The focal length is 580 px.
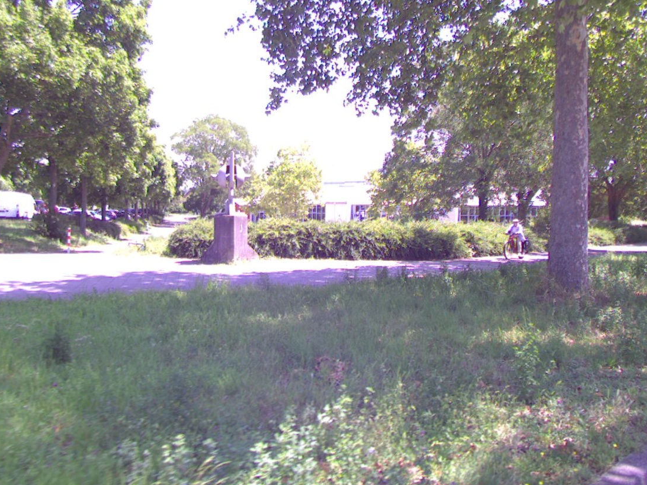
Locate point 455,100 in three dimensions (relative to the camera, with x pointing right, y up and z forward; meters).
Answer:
(3.82, 3.99, 17.30)

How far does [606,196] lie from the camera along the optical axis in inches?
2322

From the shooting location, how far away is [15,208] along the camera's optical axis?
45504 millimetres

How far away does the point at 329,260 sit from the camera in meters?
19.0

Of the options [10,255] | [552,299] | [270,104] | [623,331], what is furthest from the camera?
[10,255]

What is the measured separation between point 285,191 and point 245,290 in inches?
1769

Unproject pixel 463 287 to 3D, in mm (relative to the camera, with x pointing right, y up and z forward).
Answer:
(2561, -795, 11111)

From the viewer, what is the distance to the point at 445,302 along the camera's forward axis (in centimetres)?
932

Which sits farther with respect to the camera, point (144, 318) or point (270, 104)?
point (270, 104)

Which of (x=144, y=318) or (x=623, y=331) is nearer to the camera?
(x=623, y=331)

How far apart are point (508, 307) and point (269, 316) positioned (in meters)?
3.63

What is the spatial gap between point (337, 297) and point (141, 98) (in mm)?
15090

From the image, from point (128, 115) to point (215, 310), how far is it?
46.7 ft

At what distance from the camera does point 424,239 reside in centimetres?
2068

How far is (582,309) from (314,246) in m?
11.9

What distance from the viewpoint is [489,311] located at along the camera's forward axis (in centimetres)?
841

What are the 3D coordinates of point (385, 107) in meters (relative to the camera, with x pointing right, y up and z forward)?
(1.63, 3.44, 15.54)

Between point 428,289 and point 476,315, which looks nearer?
point 476,315

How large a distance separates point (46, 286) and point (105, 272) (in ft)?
8.55

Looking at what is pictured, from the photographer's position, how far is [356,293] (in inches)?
410

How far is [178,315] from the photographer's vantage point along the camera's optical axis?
27.4 feet

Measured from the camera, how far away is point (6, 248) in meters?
19.9

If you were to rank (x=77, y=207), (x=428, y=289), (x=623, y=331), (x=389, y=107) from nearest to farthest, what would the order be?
(x=623, y=331) → (x=428, y=289) → (x=389, y=107) → (x=77, y=207)
